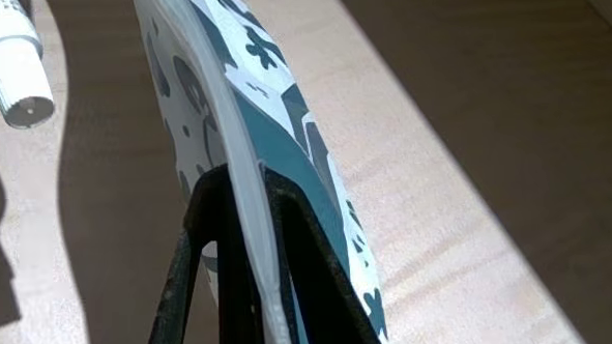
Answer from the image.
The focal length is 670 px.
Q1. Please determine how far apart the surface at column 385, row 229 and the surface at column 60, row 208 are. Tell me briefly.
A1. Around 119 mm, point to point.

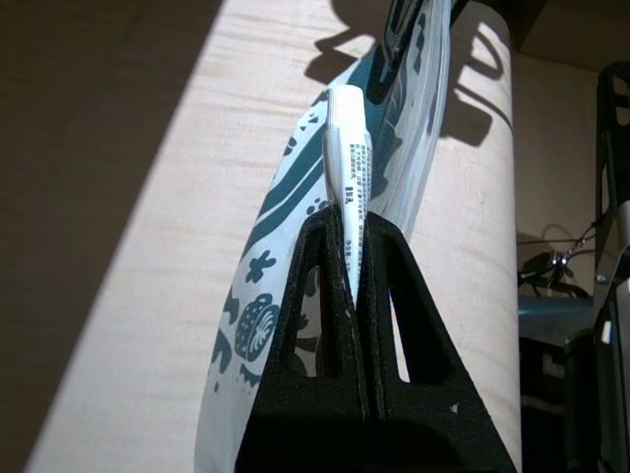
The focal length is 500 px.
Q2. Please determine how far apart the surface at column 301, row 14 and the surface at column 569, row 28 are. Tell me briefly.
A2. Around 1289 mm, point to point.

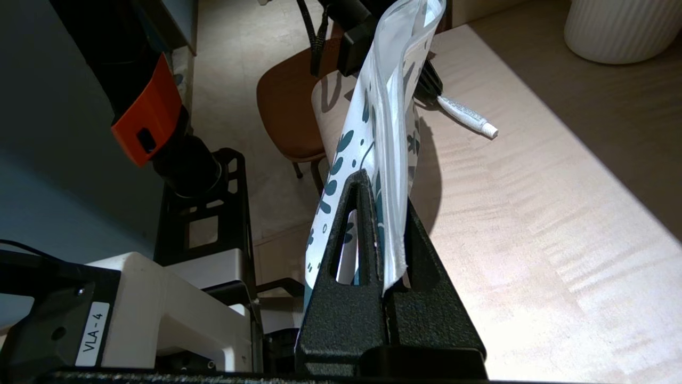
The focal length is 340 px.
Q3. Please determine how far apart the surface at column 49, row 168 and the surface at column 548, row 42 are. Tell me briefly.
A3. Around 1113 mm, point to point.

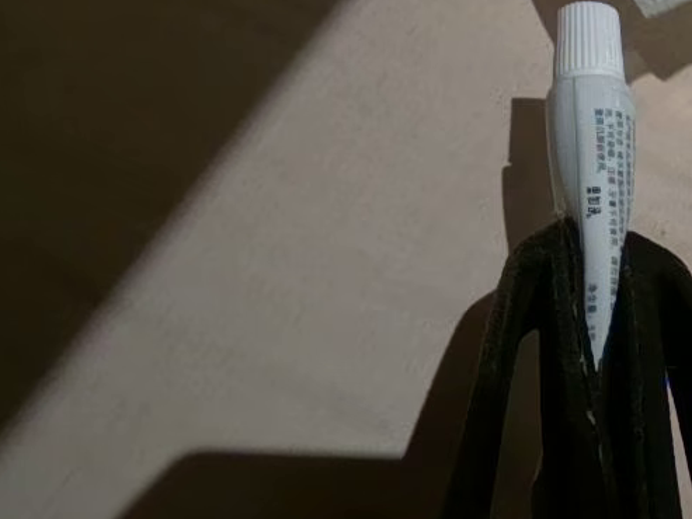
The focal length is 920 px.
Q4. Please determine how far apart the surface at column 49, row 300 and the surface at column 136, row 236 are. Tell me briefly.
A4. Around 15 mm, point to point.

